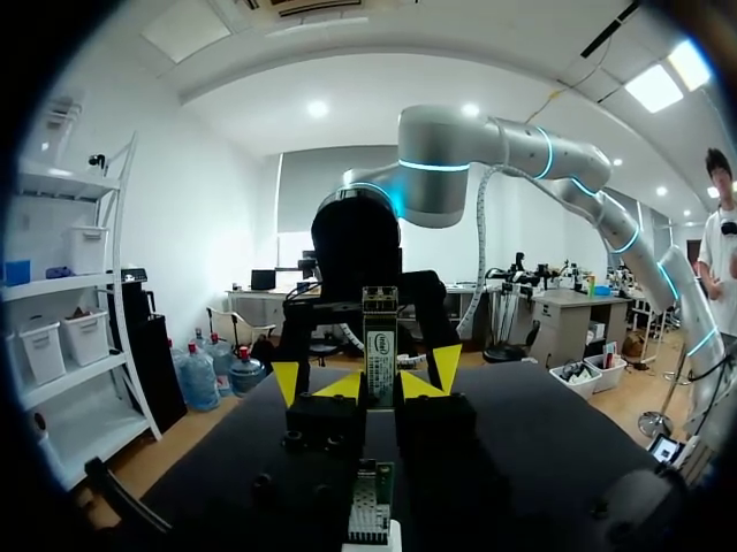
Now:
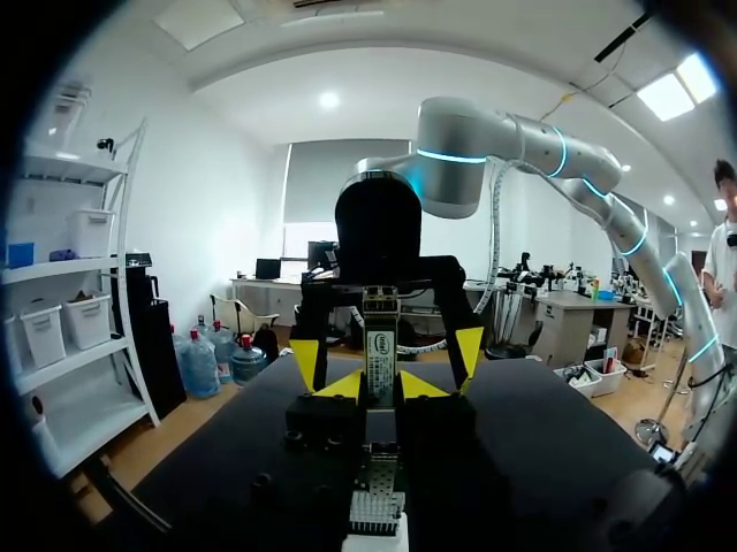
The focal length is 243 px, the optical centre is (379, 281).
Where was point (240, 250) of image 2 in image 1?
[234, 261]
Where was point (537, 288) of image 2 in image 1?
[532, 287]
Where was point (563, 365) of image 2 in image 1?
[563, 362]
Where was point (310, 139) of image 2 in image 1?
[300, 148]
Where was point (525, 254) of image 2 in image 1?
[519, 254]
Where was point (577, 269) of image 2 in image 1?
[572, 266]
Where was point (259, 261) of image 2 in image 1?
[254, 272]
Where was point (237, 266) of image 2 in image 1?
[233, 278]
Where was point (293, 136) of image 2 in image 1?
[283, 146]
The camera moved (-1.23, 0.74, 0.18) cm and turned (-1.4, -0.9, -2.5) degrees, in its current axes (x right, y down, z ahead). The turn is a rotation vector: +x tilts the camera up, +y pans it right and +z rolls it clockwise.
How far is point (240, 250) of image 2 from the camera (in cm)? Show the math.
Match in image 1: (234, 261)
Lens distortion: too large to triangulate
Depth ≈ 247.4 cm
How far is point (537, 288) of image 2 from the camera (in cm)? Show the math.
Match in image 1: (532, 287)
Lens distortion: too large to triangulate
Depth ≈ 177.6 cm
